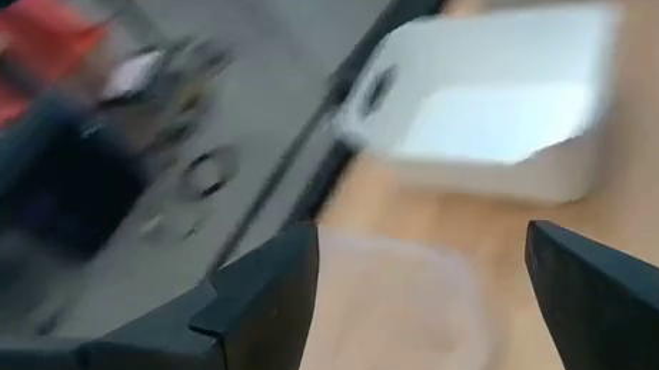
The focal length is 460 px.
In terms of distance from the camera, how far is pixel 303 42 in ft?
8.198

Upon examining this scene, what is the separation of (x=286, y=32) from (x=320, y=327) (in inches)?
98.46

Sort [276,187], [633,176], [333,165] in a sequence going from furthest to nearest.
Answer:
[276,187]
[333,165]
[633,176]

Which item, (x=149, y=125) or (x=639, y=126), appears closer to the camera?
(x=639, y=126)

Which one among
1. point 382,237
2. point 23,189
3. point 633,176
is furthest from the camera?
point 23,189

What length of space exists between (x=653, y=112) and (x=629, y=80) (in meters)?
0.041

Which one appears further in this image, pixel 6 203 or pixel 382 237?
pixel 6 203

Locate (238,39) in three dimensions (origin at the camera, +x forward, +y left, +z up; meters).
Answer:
(2.938, 0.562, 0.912)

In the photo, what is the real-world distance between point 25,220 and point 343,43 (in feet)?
5.204

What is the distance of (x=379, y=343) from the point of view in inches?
13.53

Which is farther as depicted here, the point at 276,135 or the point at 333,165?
the point at 276,135

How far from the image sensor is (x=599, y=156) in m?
0.333

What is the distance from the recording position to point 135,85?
9.160 feet

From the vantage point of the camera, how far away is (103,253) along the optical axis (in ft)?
7.345

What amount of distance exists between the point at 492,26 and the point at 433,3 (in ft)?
0.635

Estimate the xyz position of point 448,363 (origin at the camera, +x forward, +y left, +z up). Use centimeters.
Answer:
(30.8, -8.0, -12.0)

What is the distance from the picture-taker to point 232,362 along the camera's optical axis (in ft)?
0.210

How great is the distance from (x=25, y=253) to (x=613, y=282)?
9.918 ft

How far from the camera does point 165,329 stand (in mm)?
64

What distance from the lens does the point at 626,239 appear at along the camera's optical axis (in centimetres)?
29.0

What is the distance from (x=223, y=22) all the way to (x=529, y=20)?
3133 mm

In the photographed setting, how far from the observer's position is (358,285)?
38.4 cm

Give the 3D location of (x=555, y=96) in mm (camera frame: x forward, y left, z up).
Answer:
(383, -197, 77)
